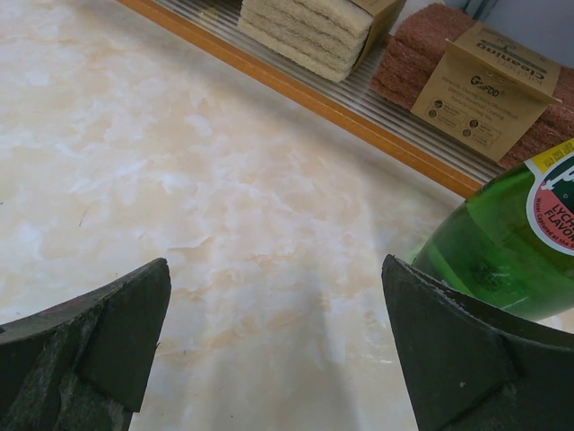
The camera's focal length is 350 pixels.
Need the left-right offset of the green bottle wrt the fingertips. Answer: right: 0.098 m
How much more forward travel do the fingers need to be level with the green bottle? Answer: roughly 0.006 m
